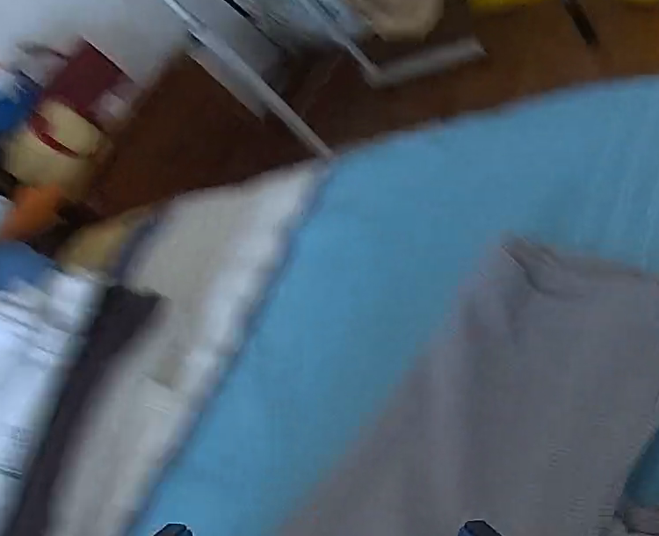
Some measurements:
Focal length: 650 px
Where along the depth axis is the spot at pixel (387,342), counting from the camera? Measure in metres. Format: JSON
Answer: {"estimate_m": 0.445}
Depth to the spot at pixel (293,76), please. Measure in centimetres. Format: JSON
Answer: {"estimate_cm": 176.2}
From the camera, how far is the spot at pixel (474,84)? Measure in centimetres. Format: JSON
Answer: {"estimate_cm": 143.2}
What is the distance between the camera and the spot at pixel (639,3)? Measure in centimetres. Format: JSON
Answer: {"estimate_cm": 120.1}
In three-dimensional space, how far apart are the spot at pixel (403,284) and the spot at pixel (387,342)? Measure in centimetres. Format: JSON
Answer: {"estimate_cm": 5.0}
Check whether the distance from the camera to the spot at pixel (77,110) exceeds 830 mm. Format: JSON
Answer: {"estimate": true}
